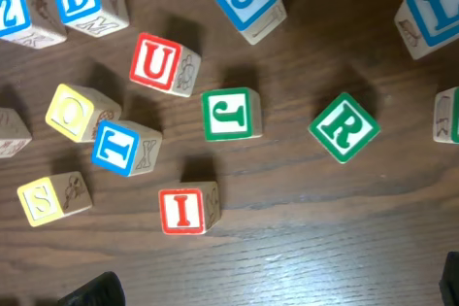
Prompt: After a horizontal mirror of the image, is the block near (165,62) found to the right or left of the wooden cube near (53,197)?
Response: left

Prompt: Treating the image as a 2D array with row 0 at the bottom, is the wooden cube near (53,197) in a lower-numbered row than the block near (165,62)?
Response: yes

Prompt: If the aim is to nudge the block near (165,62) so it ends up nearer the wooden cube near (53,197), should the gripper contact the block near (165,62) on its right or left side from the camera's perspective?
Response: right

